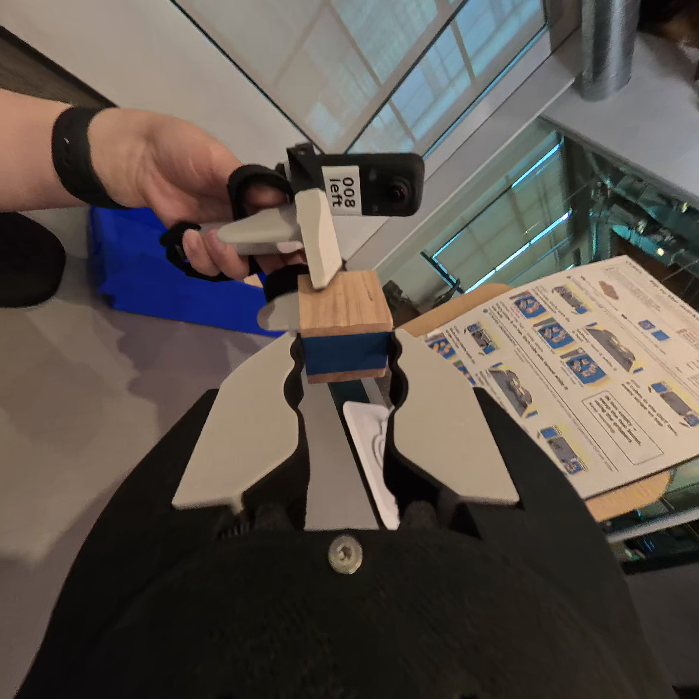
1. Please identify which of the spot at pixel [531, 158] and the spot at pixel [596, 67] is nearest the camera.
the spot at pixel [596, 67]
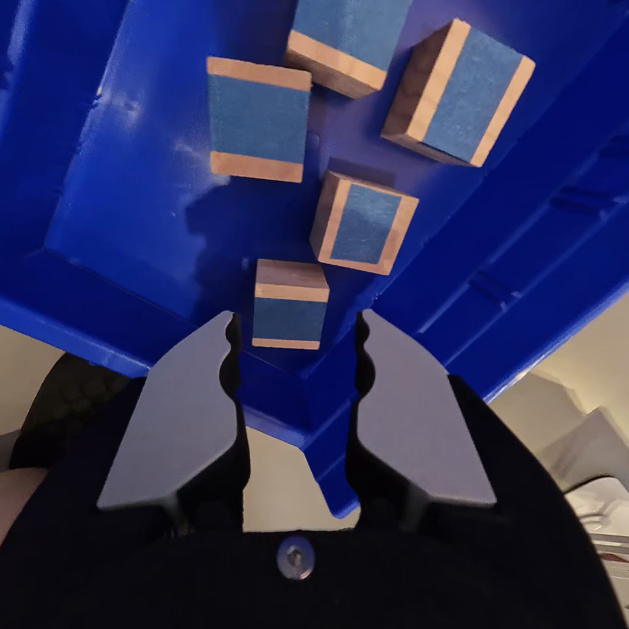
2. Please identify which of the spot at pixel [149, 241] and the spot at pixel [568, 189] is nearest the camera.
the spot at pixel [568, 189]
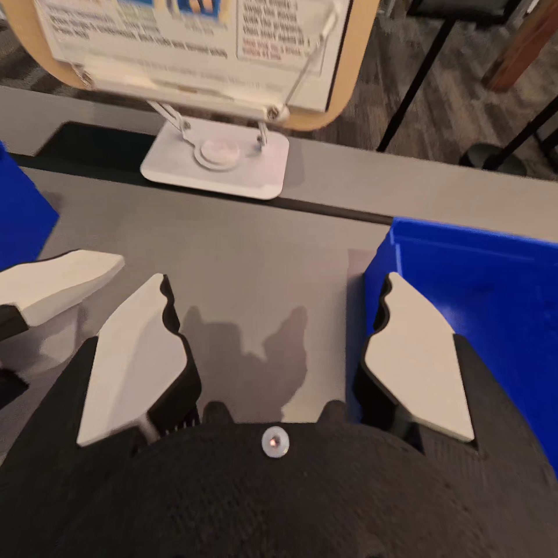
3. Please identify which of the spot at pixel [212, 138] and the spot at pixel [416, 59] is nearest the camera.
the spot at pixel [212, 138]
